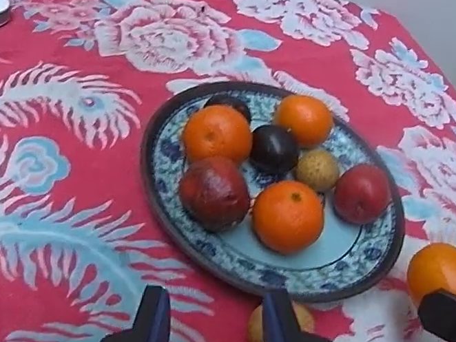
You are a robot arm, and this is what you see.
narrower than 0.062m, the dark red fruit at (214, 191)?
Yes.
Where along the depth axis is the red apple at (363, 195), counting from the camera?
Approx. 0.204m.
